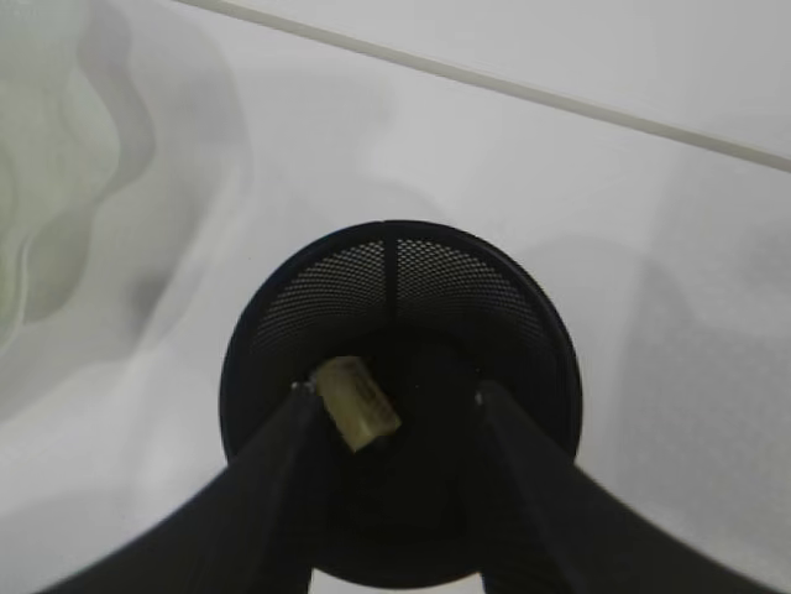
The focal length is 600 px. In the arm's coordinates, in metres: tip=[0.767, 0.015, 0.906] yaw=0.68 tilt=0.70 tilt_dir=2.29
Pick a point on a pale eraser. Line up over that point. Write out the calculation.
Pale eraser: at (357, 400)
Going straight down, the gripper lands at: (397, 419)
Gap right in the picture ≈ -0.014 m
Gap up in the picture ≈ 0.006 m
Picture right, in the arm's axes = (cos(yaw), sin(yaw)) = (cos(0.68), sin(0.68)) = (0.778, 0.629)
Picture up, in the arm's axes = (-sin(yaw), cos(yaw)) = (-0.629, 0.778)
Move = gap right * picture right + gap up * picture up = -0.014 * (0.778, 0.629) + 0.006 * (-0.629, 0.778) = (-0.015, -0.004) m
Target = tip + move = (0.767, 0.015) + (-0.015, -0.004) = (0.752, 0.011) m
Length of the move = sqrt((-0.015)^2 + (-0.004)^2) = 0.016 m
Lined up already (within 0.02 m)? 0.016 < 0.02, so yes
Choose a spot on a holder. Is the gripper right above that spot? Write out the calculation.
Holder: at (396, 240)
Going straight down, the gripper lands at: (397, 419)
Gap right in the picture ≈ 0.001 m
Gap up in the picture ≈ 0.043 m
Picture right, in the arm's axes = (cos(yaw), sin(yaw)) = (cos(0.68), sin(0.68)) = (0.778, 0.629)
Picture up, in the arm's axes = (-sin(yaw), cos(yaw)) = (-0.629, 0.778)
Move = gap right * picture right + gap up * picture up = 0.001 * (0.778, 0.629) + 0.043 * (-0.629, 0.778) = (-0.026, 0.034) m
Target = tip + move = (0.767, 0.015) + (-0.026, 0.034) = (0.741, 0.049) m
Length of the move = sqrt((-0.026)^2 + 0.034^2) = 0.043 m
Lined up (within 0.02 m)? 0.043 >= 0.02, so no
